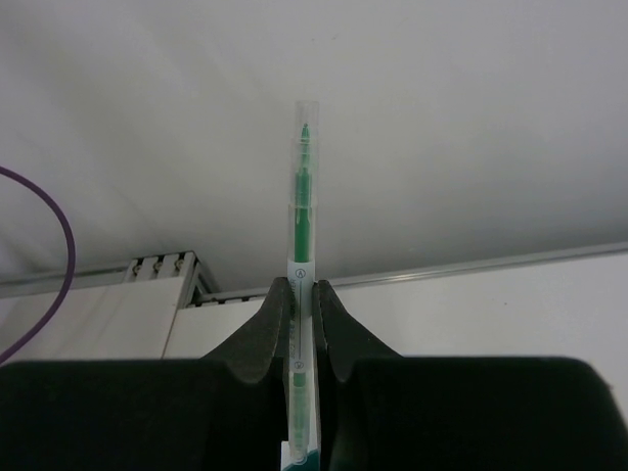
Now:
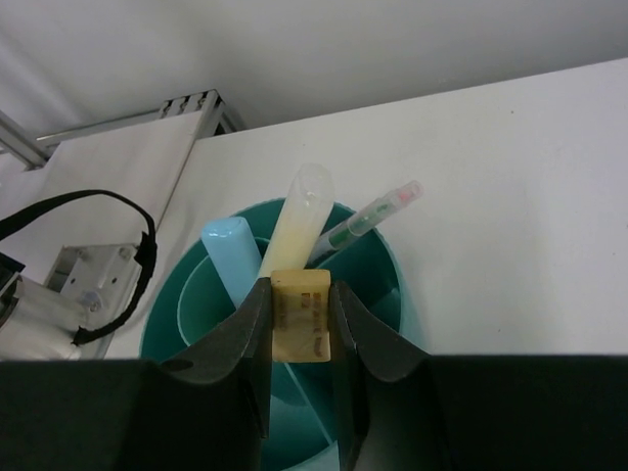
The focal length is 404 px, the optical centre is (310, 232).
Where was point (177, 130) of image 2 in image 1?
[157, 298]
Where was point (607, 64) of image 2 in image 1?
[567, 265]
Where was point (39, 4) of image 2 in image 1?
[9, 165]
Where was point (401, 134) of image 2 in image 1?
[406, 320]
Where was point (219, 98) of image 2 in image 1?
[196, 259]
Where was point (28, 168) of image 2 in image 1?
out of view
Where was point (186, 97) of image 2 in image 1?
[160, 256]
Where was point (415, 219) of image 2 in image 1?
hidden
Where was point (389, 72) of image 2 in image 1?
[369, 244]
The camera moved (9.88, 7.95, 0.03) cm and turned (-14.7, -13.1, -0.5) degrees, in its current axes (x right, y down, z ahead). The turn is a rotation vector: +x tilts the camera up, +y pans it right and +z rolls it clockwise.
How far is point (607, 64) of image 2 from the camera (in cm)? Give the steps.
In image 1: (567, 265)
Lens distortion: small
Without the rotation = (567, 265) rotated by (14.7, 13.1, 0.5) degrees = (727, 159)
Parallax in x = 727 - 607 = 120 px
Pixels from centre = 727 - 310 = 417 px
Depth = (focal length * move right - pixels from centre * move ahead) / parallax = (404 * 9.88 - 417 * 0.03) / 120 = (3991.52 - 12.51) / 120 = 3979.01 / 120 = 33.2 cm
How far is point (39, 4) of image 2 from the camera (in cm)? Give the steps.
In image 1: (9, 165)
Lens distortion: small
Without the rotation = (9, 165) rotated by (14.7, 13.1, 0.5) degrees = (119, 66)
Parallax in x = 119 - 39 = 80 px
Pixels from centre = 119 - 310 = -191 px
Depth = (focal length * move right - pixels from centre * move ahead) / parallax = (404 * 9.88 - (-191) * 0.03) / 80 = (3991.52 - (-5.73)) / 80 = 3997.25 / 80 = 50.0 cm
